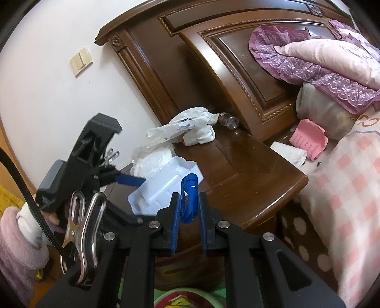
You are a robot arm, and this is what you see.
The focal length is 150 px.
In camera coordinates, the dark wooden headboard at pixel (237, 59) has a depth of 269 millimetres.
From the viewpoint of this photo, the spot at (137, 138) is 496 millimetres away.
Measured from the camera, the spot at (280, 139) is 281 millimetres away.
